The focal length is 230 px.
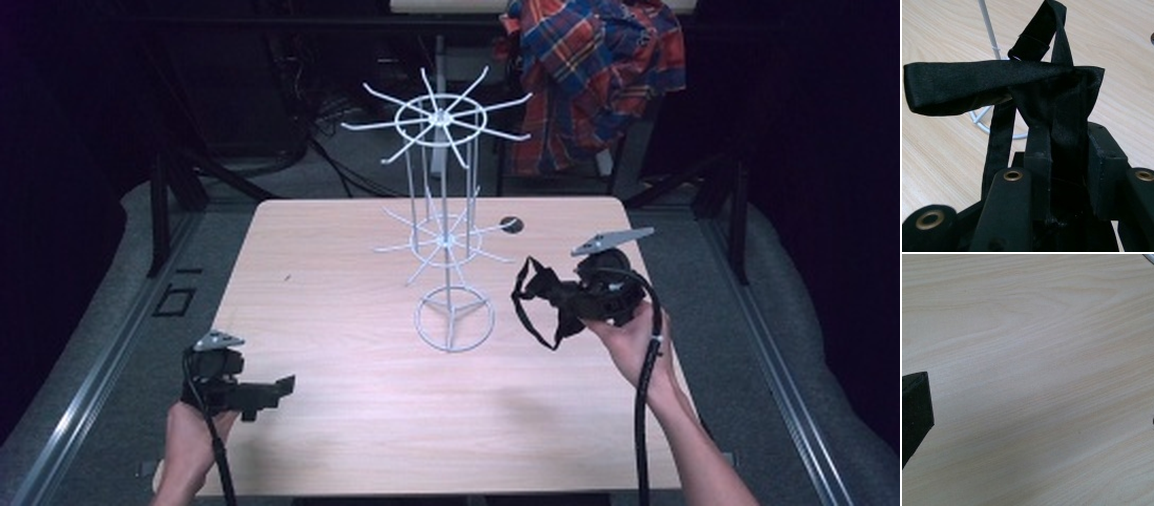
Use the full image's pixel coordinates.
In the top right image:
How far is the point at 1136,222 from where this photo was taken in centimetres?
6.0

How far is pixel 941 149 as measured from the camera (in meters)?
0.304

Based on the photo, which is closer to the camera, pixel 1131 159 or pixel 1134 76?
pixel 1131 159

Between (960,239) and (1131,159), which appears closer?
(960,239)

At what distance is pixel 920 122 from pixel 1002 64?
273mm

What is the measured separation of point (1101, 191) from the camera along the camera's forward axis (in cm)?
7.5

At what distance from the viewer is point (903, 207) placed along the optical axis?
0.904ft

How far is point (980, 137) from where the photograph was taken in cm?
30.5

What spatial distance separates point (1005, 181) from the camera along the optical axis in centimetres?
7.0

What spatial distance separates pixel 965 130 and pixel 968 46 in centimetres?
15.3

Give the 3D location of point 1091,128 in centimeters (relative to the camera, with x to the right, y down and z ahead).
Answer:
(2.7, 0.1, 9.5)

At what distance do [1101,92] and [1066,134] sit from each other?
247 millimetres

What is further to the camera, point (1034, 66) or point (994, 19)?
point (994, 19)

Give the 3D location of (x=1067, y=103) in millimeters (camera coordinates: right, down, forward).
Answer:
(16, -9, 91)

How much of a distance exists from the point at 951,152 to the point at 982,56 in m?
0.162

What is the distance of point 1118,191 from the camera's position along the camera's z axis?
73mm

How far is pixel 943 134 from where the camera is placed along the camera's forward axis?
1.030ft
